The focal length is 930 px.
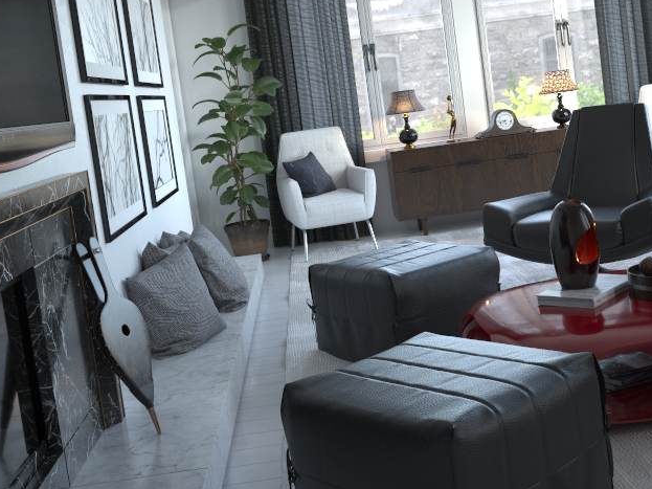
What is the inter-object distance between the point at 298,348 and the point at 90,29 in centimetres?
155

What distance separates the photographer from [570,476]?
209 centimetres

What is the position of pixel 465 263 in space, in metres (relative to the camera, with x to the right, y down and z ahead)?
(0.54, 0.07, 3.59)

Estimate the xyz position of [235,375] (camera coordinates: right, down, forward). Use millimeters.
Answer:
(-319, 461, 3346)

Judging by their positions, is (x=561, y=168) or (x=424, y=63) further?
(x=424, y=63)

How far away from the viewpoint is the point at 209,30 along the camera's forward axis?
6.57m

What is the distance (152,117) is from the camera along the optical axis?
449 centimetres

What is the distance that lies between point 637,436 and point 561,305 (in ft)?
1.53

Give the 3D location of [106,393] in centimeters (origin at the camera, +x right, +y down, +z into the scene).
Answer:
(-65, 44, 282)

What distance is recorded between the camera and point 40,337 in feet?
7.68

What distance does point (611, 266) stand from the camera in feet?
15.4

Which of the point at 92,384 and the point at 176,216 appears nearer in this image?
the point at 92,384

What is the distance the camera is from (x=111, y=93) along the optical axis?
3.67 metres

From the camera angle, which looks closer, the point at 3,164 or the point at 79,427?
the point at 3,164

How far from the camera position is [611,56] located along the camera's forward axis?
656 centimetres

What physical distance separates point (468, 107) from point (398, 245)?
118 inches

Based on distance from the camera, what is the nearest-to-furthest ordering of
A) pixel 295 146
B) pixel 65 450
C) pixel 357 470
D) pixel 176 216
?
pixel 357 470 → pixel 65 450 → pixel 176 216 → pixel 295 146

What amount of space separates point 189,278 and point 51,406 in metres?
1.38

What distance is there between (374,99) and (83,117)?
149 inches

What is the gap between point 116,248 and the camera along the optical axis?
344cm

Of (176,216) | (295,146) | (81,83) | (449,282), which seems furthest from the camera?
(295,146)

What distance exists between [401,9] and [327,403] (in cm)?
495

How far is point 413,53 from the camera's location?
6663 mm
